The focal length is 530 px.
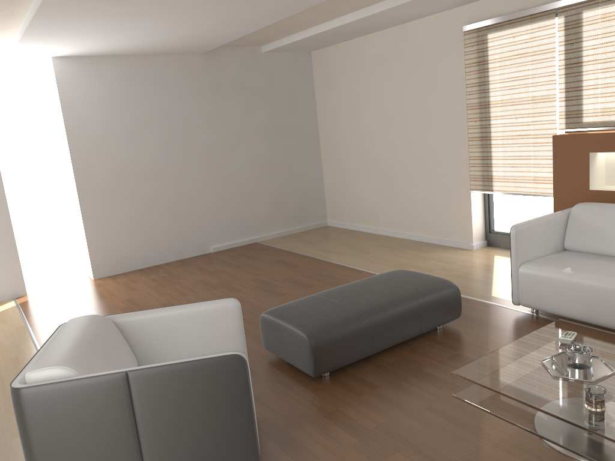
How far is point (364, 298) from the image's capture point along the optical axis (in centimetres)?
355

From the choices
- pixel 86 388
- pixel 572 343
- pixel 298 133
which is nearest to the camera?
pixel 86 388

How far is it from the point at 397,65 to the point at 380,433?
4.66m

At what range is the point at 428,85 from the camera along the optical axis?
5.87 meters

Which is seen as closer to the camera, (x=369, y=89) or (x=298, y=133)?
(x=369, y=89)

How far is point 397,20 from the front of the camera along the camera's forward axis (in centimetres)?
576

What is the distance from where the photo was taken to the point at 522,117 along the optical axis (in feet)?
16.3

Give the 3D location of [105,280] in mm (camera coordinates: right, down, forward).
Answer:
(-2326, 577, 6130)

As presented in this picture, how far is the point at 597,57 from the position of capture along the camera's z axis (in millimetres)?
4317

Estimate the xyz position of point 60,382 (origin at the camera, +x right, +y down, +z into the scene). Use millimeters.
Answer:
(-942, 580, 2029)

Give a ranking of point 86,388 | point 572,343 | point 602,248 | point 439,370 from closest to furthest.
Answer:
point 86,388 → point 572,343 → point 439,370 → point 602,248

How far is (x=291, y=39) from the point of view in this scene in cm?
648

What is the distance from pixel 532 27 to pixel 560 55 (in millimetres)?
385

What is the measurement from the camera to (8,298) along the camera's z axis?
18.9ft

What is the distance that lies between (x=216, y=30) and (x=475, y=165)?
296 cm

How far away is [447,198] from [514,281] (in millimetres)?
2211

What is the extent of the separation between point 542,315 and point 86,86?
204 inches

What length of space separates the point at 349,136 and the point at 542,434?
546cm

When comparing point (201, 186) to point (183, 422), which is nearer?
point (183, 422)

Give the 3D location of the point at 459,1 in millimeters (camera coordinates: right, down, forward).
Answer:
(1445, -2183, 5075)

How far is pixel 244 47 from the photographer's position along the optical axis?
6.96 m

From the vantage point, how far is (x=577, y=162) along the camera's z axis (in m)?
4.54

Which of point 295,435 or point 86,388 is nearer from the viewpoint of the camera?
point 86,388
